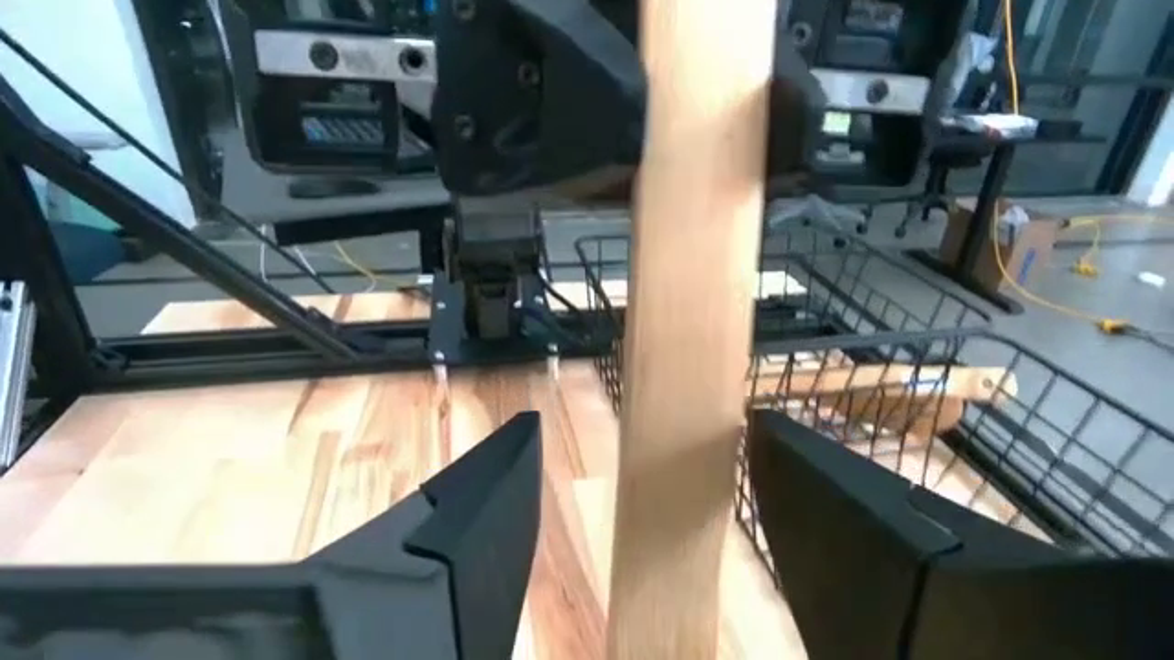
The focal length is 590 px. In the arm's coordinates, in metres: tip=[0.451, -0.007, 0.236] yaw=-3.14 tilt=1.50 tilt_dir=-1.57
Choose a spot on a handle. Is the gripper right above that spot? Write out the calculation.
Handle: at (692, 349)
Where the gripper would land: (655, 430)
Error right in the picture ≈ 0.005 m
Error up in the picture ≈ -0.004 m
Picture right, in the arm's axes = (cos(yaw), sin(yaw)) = (cos(-3.14), sin(-3.14)) = (-1.000, -0.002)
Picture up, in the arm's axes = (-sin(yaw), cos(yaw)) = (0.002, -1.000)
Move = error right · picture right + error up · picture up = 0.005 · (-1.000, -0.002) + (-0.004) · (0.002, -1.000) = (-0.005, 0.004) m
New position = tip + move = (0.451, -0.007) + (-0.005, 0.004) = (0.446, -0.003) m
Length of the move = √((-0.005)² + 0.004²) = 0.006 m
Lined up (within 0.02 m)? 0.006 < 0.02, so yes
